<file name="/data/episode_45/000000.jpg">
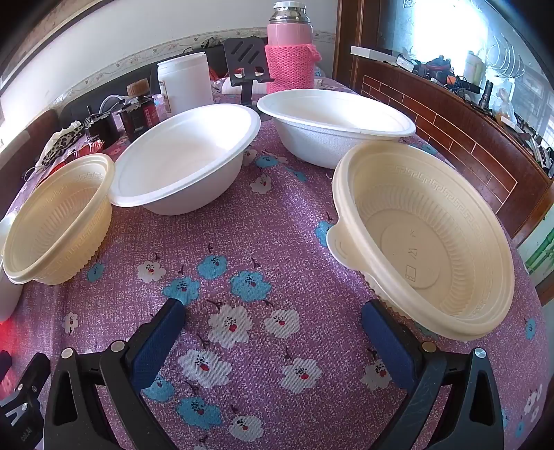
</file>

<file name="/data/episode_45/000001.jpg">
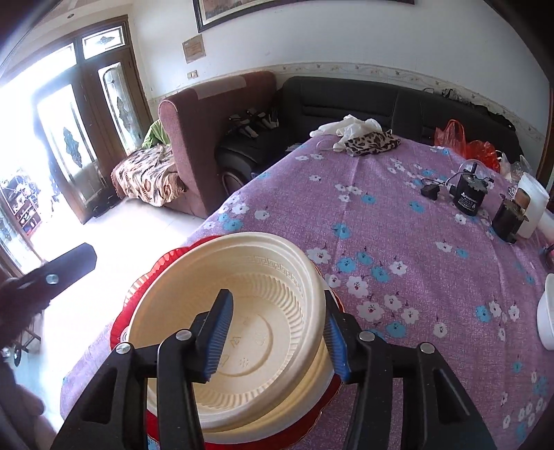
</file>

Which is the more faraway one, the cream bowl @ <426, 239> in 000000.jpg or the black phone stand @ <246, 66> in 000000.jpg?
black phone stand
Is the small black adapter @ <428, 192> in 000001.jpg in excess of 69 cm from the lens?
Nope.
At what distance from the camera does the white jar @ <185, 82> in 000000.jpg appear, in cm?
23.9
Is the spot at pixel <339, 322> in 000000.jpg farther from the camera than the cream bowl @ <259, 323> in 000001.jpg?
Nope.
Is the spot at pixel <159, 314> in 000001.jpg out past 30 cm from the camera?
Nope.
